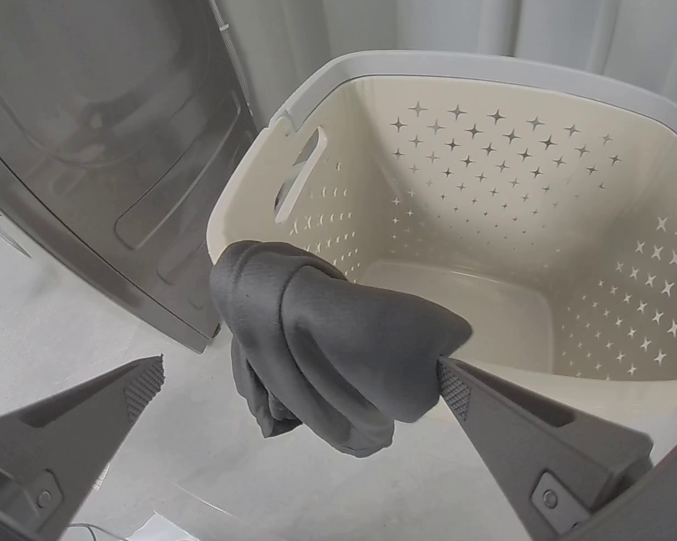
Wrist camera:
Input: Depth of the spot at pixel (171, 297) from the viewer?
(A) 34.8 centimeters
(B) 19.2 centimeters
Output: (A)
Input: Let me know whether the spot at pixel (116, 64) is farther from the camera than 9 centimeters.
(A) Yes
(B) No
Output: (A)
Input: Quick one: the spot at pixel (109, 185) or the spot at pixel (482, 311), which is farther out from the camera?
(A) the spot at pixel (109, 185)
(B) the spot at pixel (482, 311)
Output: (B)
Input: Estimate the true distance between the spot at pixel (116, 64) and the spot at pixel (109, 185).
(A) 6.1 centimeters
(B) 8.9 centimeters
(C) 12.9 centimeters
Output: (C)
Input: Compare the depth of the spot at pixel (297, 102) and the spot at pixel (236, 417). Which is farther?
(A) the spot at pixel (236, 417)
(B) the spot at pixel (297, 102)
Output: (A)
Input: What's the 3D distance the spot at pixel (166, 65) to the spot at pixel (482, 311)?
(A) 27.8 centimeters
(B) 57.0 centimeters
(C) 13.6 centimeters
Output: (B)
Input: How far does the spot at pixel (297, 102) sit from the spot at pixel (171, 297)?
(A) 177.4 centimeters
(B) 98.1 centimeters
(C) 54.3 centimeters
(D) 30.0 centimeters
Output: (D)
Input: In this photo, does the spot at pixel (166, 65) lie less than 40 centimeters from the point the shot was taken from?
(A) Yes
(B) No
Output: (A)
